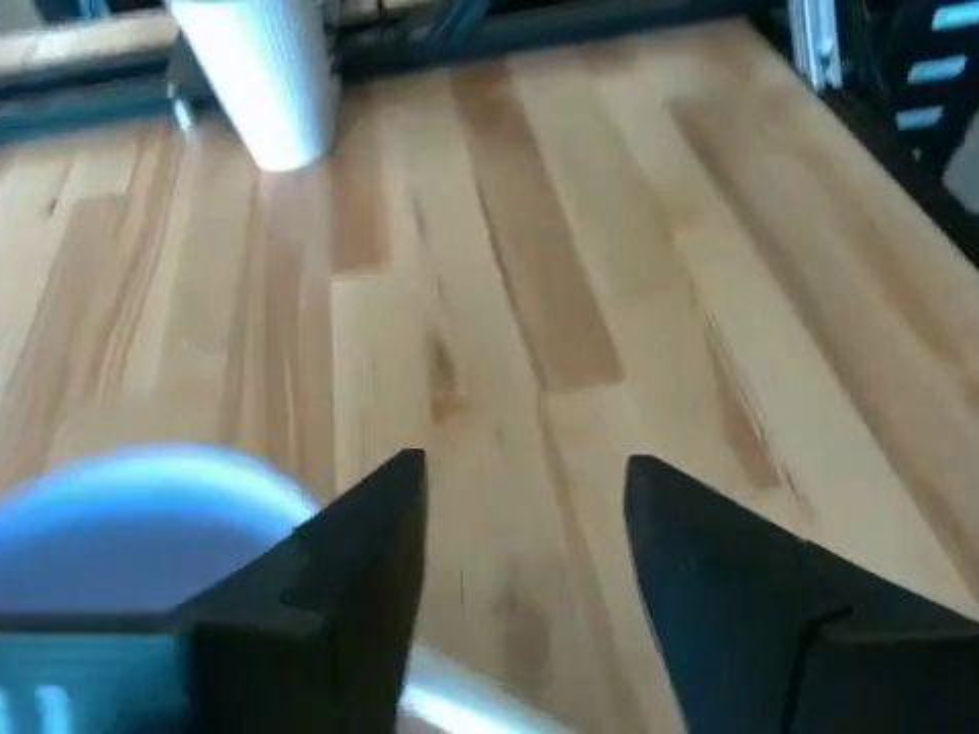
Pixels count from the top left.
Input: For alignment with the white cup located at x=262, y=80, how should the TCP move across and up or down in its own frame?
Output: left 13.8 cm / up 8.5 cm
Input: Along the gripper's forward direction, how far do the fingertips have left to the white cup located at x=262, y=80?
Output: 32.2 cm
